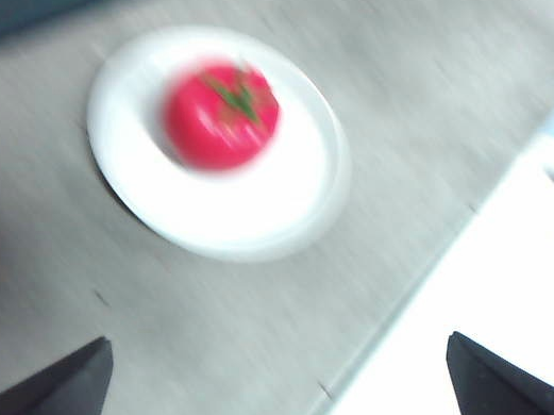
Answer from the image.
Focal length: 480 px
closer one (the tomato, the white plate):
the tomato
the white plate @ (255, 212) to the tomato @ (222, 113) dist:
8.1 centimetres
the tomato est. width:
7.4 centimetres
